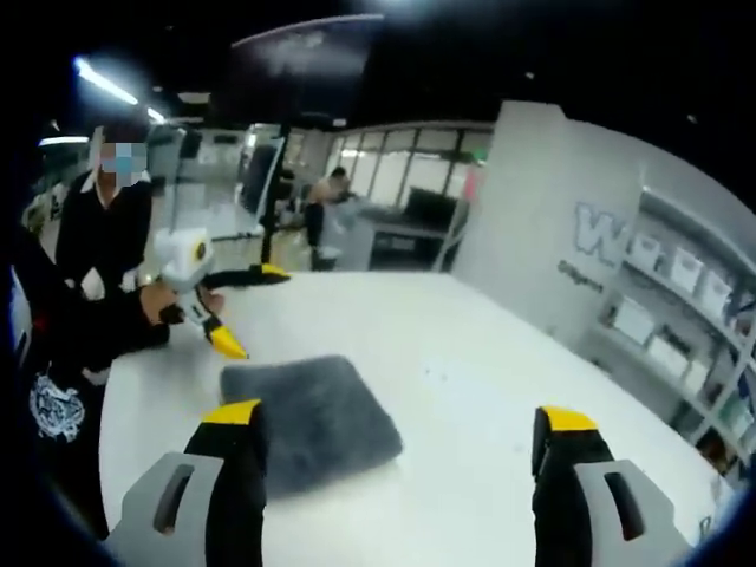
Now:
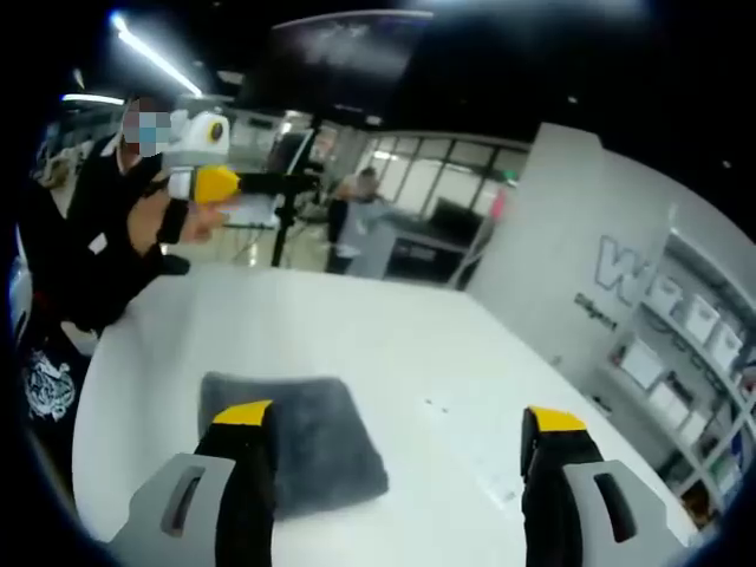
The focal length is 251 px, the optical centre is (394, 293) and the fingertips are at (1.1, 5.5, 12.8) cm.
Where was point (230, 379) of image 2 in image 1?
[245, 369]
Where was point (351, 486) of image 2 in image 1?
[368, 449]
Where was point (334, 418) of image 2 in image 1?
[345, 389]
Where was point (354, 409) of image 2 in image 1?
[362, 380]
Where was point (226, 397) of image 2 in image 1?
[244, 383]
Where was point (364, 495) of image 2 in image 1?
[382, 456]
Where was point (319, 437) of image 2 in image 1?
[334, 406]
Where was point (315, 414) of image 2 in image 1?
[327, 387]
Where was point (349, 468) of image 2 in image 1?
[364, 432]
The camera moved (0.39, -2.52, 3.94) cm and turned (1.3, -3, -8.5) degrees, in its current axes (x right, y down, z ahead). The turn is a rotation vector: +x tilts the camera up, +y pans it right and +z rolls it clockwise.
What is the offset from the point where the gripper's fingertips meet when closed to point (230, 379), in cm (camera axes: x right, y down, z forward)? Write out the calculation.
In image 1: (245, 369)
Lens distortion: too large to triangulate
Depth: about 22.0 cm
Right of the camera: about -17.9 cm
Down from the camera: about 9.4 cm
Offset = (right, down, depth) - fingertips = (-17.9, 9.4, 22.0) - (1.1, 5.5, 12.8) = (-19.0, 3.9, 9.2) cm
Between the fingers? no
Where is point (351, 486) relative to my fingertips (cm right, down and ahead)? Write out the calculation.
In image 1: (368, 449)
Lens distortion: too large to triangulate
Depth: about 19.3 cm
Right of the camera: about -4.3 cm
Down from the camera: about 19.2 cm
Offset = (right, down, depth) - fingertips = (-4.3, 19.2, 19.3) - (1.1, 5.5, 12.8) = (-5.4, 13.7, 6.5) cm
Between the fingers? no
